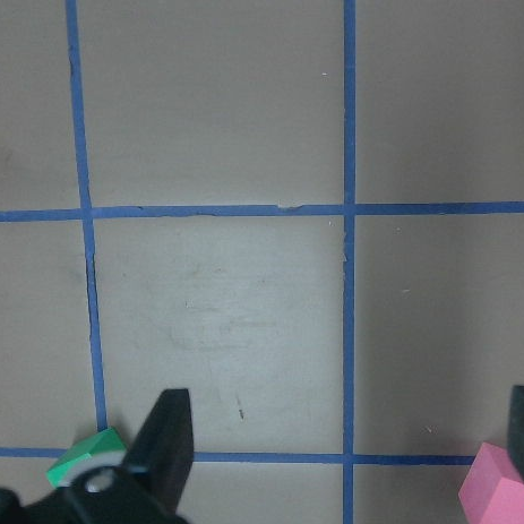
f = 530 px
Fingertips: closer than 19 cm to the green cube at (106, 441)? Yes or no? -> no
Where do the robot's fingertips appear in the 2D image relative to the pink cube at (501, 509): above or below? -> above
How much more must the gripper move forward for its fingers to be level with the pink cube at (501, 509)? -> ~24.5 cm
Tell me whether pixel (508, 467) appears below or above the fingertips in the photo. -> below
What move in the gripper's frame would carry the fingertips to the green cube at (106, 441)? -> 21.3 cm to the left, 19.2 cm down and 30.5 cm forward
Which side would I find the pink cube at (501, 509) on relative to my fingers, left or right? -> right
